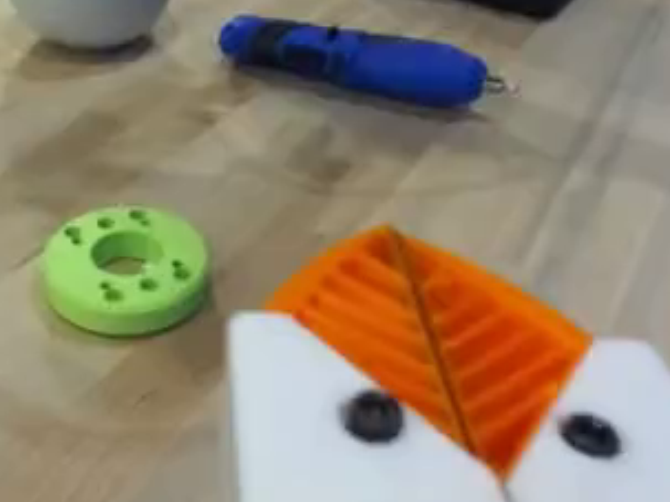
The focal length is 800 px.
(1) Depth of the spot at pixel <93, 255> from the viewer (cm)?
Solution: Roughly 41.8 centimeters.
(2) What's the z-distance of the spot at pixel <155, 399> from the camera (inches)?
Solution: Roughly 14.5 inches.
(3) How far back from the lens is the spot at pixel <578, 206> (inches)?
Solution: Roughly 21.5 inches.
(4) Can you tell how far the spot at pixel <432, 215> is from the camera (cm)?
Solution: Roughly 51.5 centimeters.
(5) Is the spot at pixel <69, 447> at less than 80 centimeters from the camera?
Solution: Yes.
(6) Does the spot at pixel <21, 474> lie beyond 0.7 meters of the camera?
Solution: No.
